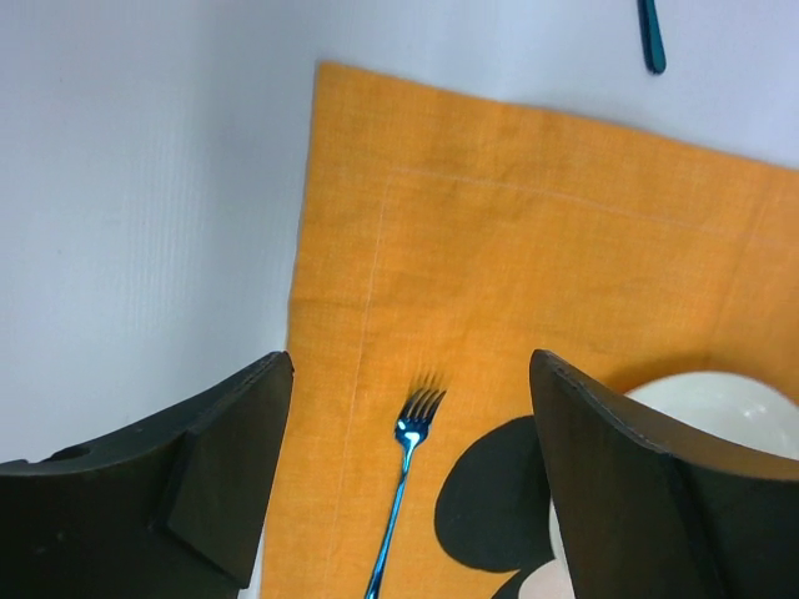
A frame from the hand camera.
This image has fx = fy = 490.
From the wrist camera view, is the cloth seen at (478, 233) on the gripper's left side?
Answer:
No.
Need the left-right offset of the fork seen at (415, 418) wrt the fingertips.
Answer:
Right: 4 mm.
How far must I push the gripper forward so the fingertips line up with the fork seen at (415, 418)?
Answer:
Roughly 66 mm.
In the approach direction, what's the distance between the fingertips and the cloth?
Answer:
Roughly 133 mm.
